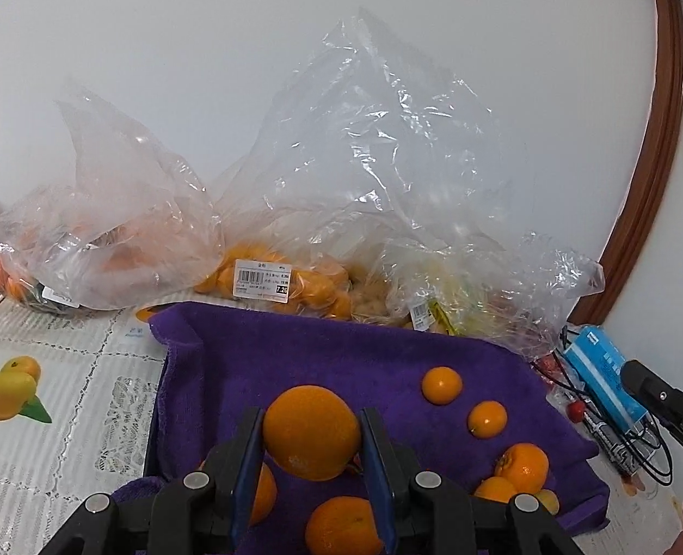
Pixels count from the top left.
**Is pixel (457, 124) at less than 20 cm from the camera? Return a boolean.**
False

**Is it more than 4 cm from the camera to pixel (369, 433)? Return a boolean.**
True

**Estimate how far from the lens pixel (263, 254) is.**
Roughly 31.0 cm

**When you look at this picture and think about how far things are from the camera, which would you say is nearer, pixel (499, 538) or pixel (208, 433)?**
Pixel (499, 538)

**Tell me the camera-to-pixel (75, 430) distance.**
Roughly 14.1 cm

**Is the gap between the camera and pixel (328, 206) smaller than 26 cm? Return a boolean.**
True

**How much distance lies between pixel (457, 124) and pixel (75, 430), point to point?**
Roughly 38.3 cm

